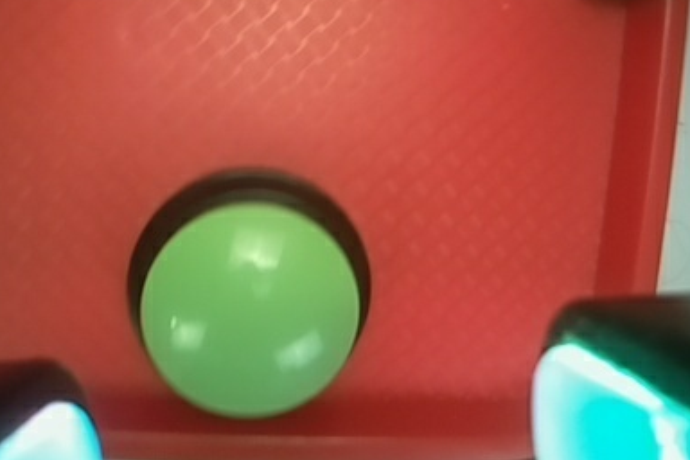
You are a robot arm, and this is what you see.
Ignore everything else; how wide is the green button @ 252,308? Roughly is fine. 7 centimeters.
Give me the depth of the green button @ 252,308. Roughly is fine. 19 centimeters.
